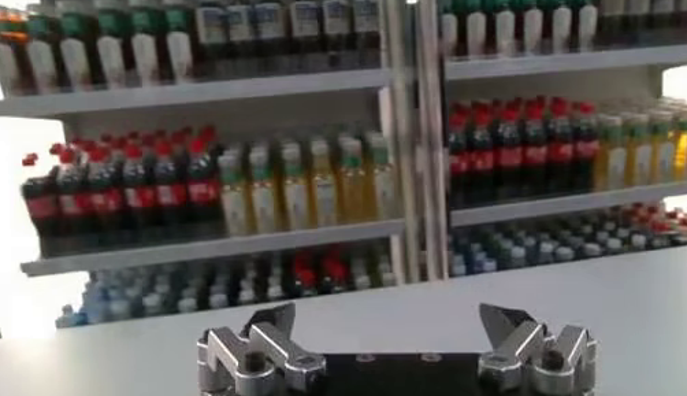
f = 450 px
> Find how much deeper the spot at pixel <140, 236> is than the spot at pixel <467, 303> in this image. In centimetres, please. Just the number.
55.5
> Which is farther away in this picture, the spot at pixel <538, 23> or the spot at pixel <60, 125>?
spot at pixel <60, 125>
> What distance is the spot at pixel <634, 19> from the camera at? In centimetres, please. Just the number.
112.8
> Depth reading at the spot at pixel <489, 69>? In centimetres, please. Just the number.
107.7
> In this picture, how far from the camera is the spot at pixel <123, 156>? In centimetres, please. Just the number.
106.8
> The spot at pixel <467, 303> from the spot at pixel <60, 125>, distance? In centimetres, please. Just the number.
131.1
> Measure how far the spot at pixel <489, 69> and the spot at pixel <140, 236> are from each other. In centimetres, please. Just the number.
91.9
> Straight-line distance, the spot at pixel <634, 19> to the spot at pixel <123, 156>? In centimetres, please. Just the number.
131.1
